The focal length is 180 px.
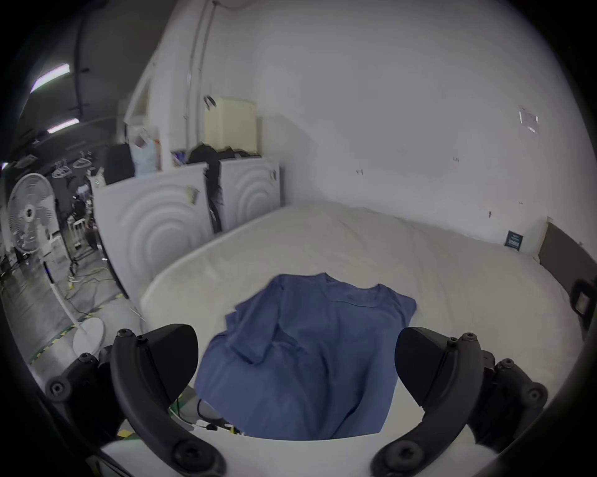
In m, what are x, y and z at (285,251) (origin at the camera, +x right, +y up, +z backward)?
(-0.046, -0.044, -0.628)

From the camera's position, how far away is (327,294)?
0.428m

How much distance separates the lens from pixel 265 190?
3.996ft

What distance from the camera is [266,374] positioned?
25.2cm

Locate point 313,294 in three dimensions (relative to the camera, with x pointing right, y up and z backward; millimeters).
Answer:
(37, -138, -428)

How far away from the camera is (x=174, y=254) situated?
72.6cm

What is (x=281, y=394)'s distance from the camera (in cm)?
21.9

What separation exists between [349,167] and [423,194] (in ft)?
1.769

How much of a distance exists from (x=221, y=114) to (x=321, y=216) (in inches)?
39.21

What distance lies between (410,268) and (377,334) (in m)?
0.330

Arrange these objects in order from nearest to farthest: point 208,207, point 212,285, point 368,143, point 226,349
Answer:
point 226,349
point 212,285
point 208,207
point 368,143

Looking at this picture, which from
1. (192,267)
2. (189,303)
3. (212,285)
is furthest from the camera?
(192,267)

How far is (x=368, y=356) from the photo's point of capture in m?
0.260

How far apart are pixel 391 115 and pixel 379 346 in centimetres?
123.4

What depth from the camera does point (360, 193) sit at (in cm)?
117.3

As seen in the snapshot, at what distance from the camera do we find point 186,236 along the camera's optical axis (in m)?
0.770

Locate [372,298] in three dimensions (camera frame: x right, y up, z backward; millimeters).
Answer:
(183, -146, -397)

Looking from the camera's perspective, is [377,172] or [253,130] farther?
[253,130]

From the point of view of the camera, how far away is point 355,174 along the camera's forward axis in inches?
45.02

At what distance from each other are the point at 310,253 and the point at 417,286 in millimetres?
367

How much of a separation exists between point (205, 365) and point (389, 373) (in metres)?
0.348

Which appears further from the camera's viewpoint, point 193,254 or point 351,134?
point 351,134

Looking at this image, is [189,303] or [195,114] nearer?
[189,303]
